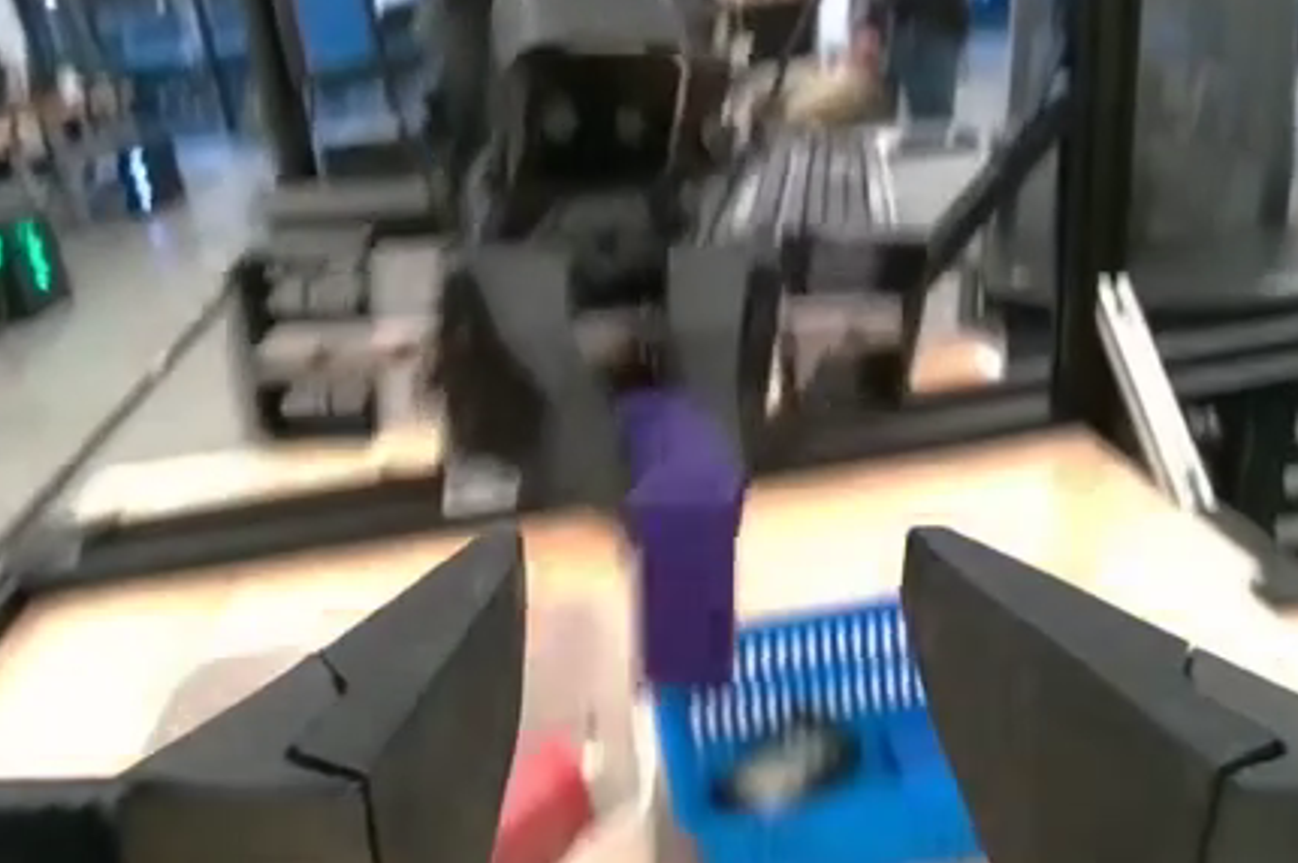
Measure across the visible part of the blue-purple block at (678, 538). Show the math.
Physical span: about 1.6 cm
Endpoints: (633, 540), (735, 536)
Apparent span = sqrt((735 - 633)^2 + (540 - 536)^2) = 102 px
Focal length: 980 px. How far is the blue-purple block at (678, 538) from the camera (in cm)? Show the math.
Distance = focal length * physical span / apparent span = 980 * 1.6 / 102 = 15.4 cm
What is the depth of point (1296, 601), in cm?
48.2
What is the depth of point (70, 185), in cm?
492.1
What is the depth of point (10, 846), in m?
0.035
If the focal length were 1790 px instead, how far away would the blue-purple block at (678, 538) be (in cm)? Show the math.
Distance = focal length * physical span / apparent span = 1790 * 1.6 / 102 = 28.1 cm
